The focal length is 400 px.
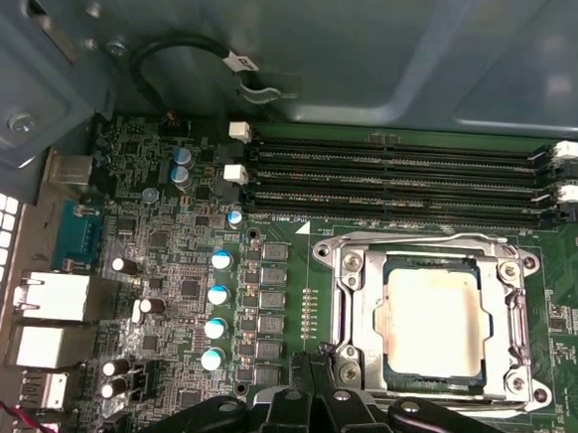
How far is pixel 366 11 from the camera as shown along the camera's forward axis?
5.05 inches

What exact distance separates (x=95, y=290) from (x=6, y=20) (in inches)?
3.82

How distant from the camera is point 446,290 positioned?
0.169 metres

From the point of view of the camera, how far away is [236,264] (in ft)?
0.586

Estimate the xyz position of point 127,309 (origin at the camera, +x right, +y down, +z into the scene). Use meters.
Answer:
(-0.072, 0.041, 0.173)

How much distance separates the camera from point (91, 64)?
0.137m

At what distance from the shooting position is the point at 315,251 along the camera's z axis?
0.588 feet

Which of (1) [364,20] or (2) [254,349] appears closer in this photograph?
(1) [364,20]

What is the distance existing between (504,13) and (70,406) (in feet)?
0.698

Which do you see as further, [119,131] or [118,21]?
[119,131]

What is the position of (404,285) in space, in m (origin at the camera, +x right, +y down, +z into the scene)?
(0.050, 0.030, 0.170)

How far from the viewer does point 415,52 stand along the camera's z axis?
145 mm

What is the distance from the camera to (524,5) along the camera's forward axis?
119mm

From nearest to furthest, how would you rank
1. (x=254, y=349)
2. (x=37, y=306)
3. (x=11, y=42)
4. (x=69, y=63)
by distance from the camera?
1. (x=11, y=42)
2. (x=69, y=63)
3. (x=37, y=306)
4. (x=254, y=349)

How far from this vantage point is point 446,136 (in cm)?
19.4

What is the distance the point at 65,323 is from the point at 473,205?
7.18 inches

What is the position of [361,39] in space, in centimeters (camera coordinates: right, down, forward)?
(2.6, -6.4, 14.1)

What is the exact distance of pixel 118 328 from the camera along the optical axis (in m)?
0.172

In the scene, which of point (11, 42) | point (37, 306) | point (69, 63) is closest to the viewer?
point (11, 42)

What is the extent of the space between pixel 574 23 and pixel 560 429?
158 mm

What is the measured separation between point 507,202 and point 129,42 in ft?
0.576

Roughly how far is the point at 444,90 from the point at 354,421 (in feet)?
0.443

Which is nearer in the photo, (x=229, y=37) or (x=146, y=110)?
(x=229, y=37)
